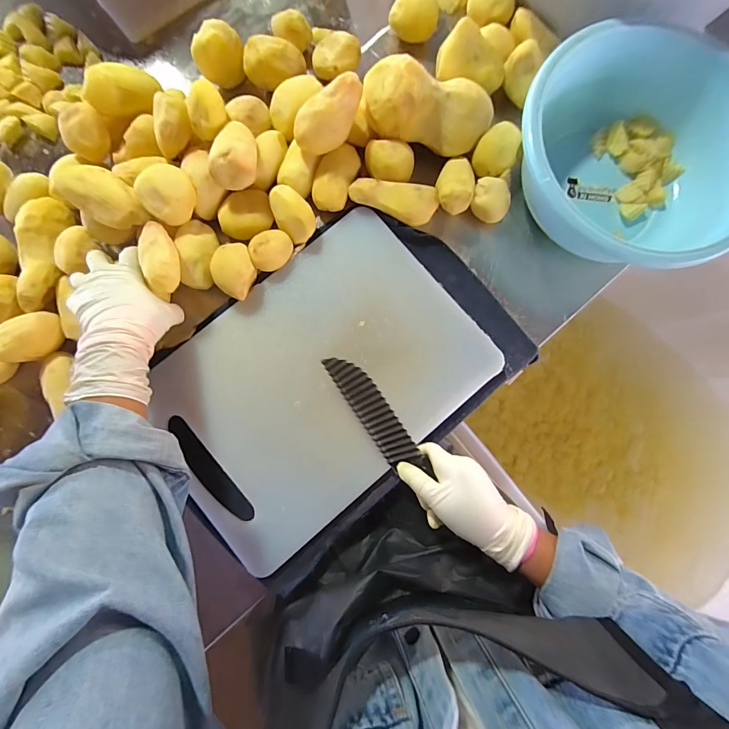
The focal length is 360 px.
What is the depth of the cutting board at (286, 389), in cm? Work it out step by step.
Edge pixels: (190, 495), (435, 278)
True size ≈ 39.9 cm
Size in pixels = sqrt((435 - 190)^2 + (495 - 278)^2) = 327 px
Depth = focal length * true size / size in pixels = 360 * 39.9 / 327 = 43.9 cm
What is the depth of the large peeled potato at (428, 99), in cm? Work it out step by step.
Edge pixels: (363, 77), (488, 129)
True size ≈ 16.1 cm
Size in pixels = sqrt((488 - 363)^2 + (129 - 77)^2) = 135 px
Depth = focal length * true size / size in pixels = 360 * 16.1 / 135 = 42.9 cm
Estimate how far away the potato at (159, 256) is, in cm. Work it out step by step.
Edge pixels: (145, 224), (170, 300)
True size ≈ 8.8 cm
Size in pixels = sqrt((170 - 145)^2 + (300 - 224)^2) = 80 px
Depth = focal length * true size / size in pixels = 360 * 8.8 / 80 = 39.6 cm
